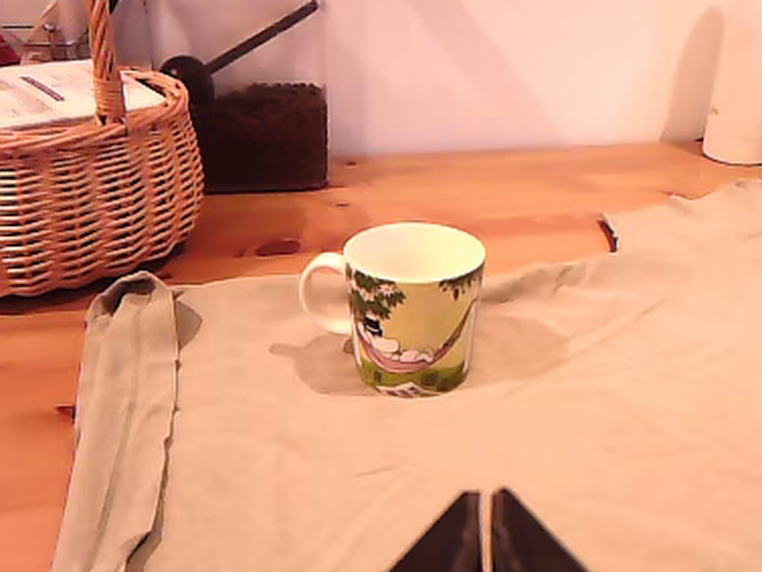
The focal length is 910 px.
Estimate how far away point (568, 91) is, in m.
0.95
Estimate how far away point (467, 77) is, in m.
0.92
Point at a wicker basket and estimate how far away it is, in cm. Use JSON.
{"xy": [35, 166], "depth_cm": 56.6}
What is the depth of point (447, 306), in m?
0.51
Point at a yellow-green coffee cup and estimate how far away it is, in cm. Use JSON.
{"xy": [413, 306], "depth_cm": 50.0}
